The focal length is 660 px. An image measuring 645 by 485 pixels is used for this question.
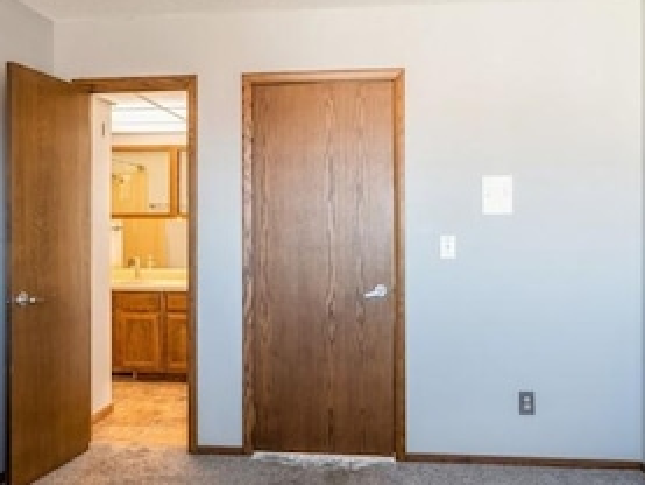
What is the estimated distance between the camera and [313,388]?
11.9 feet

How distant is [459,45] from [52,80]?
214 centimetres

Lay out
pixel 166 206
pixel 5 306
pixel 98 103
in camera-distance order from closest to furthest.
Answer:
1. pixel 5 306
2. pixel 98 103
3. pixel 166 206

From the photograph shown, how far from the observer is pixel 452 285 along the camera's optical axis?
11.4 feet

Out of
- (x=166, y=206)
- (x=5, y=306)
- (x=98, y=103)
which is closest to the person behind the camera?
(x=5, y=306)

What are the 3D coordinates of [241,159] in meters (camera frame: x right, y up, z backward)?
(-0.45, 0.46, -3.58)

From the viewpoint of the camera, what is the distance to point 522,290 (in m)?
3.44

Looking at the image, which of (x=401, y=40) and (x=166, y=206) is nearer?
(x=401, y=40)

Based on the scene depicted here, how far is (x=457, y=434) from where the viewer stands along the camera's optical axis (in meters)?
3.52

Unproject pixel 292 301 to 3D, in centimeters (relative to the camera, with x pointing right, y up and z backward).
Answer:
(-17, -32, -361)

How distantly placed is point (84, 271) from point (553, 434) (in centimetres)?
270

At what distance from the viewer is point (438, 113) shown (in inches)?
136

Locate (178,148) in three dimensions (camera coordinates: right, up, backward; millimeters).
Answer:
(-1343, 885, -6048)

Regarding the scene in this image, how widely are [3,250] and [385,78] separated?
2158mm

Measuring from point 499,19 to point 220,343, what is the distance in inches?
90.1

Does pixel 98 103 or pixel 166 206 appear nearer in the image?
pixel 98 103

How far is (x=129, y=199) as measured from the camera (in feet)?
20.4

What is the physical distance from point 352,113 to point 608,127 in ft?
4.34

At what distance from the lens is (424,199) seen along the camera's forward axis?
3.49 meters

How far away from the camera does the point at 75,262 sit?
3.61 m

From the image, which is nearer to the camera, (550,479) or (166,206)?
(550,479)

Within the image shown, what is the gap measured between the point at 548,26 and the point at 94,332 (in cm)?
324

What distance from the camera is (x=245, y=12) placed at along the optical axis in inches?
140
